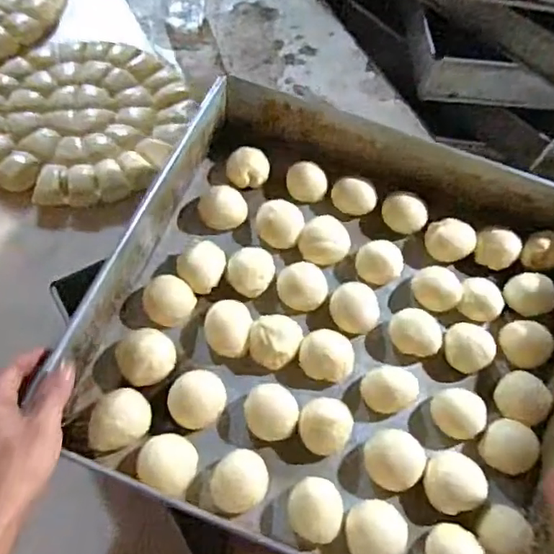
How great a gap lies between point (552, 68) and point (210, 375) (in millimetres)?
572

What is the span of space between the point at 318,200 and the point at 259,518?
1.065ft

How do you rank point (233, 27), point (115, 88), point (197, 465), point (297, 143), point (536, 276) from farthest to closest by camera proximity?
point (233, 27) > point (115, 88) > point (297, 143) > point (536, 276) > point (197, 465)

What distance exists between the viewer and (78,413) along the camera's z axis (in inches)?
18.98

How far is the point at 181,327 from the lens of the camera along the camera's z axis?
0.526 meters

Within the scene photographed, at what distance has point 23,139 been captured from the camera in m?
0.684

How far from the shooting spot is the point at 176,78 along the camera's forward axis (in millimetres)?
765

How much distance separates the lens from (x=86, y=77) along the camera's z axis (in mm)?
739

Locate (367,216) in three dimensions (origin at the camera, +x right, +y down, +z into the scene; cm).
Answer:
(9.6, -6.5, 61.9)

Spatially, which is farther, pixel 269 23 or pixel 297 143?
pixel 269 23

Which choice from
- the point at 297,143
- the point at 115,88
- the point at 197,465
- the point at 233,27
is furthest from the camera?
the point at 233,27

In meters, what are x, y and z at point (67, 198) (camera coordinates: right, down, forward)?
(-0.245, -0.091, 0.649)

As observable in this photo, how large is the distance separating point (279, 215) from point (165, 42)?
417 millimetres

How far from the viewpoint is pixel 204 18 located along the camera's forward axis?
0.855m

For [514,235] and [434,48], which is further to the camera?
[434,48]

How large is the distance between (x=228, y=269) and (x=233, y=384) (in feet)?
0.368

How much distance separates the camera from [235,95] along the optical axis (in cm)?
61.6

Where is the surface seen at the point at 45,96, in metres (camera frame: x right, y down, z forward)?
(-0.298, -0.231, 0.718)

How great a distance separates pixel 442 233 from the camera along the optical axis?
586 mm

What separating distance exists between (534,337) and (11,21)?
30.21 inches

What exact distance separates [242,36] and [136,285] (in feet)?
1.599

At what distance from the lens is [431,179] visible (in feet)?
2.028

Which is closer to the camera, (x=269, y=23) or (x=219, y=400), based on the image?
(x=219, y=400)
